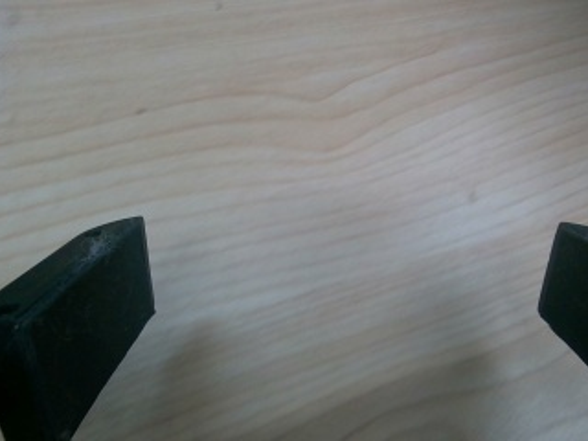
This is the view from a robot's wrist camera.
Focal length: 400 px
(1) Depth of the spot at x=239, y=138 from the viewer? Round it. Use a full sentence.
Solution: Relative to the camera, the spot at x=239, y=138 sits at a depth of 14 cm.
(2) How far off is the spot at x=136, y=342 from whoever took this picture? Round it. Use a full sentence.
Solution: Seen from the camera, the spot at x=136, y=342 lies at a depth of 11 cm.
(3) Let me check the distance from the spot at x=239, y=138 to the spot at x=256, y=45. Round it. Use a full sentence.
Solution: The distance of the spot at x=239, y=138 from the spot at x=256, y=45 is about 5 cm.
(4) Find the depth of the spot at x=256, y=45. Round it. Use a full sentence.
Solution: The camera sees the spot at x=256, y=45 at a depth of 17 cm.
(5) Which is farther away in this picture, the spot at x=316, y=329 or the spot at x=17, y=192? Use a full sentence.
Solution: Between the spot at x=316, y=329 and the spot at x=17, y=192, the object deeper in the scene is the spot at x=17, y=192.
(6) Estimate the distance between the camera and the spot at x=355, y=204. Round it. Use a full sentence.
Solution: From where the picture was taken, the spot at x=355, y=204 is about 13 cm away.
